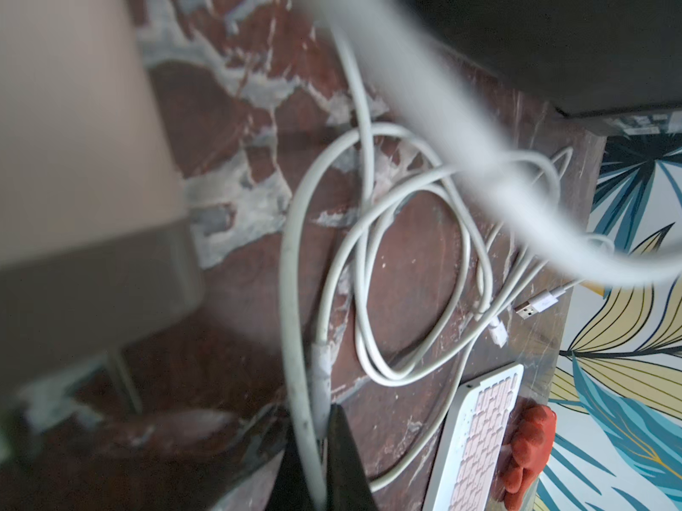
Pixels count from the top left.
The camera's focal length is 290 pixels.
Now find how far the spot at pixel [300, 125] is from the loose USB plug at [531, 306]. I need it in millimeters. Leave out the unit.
286
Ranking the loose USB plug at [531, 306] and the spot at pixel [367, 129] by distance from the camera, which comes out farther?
loose USB plug at [531, 306]
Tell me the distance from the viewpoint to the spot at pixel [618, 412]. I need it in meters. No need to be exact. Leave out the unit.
0.49
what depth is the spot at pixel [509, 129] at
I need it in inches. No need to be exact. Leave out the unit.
7
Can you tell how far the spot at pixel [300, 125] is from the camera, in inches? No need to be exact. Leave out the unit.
3
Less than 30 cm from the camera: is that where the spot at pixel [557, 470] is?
No
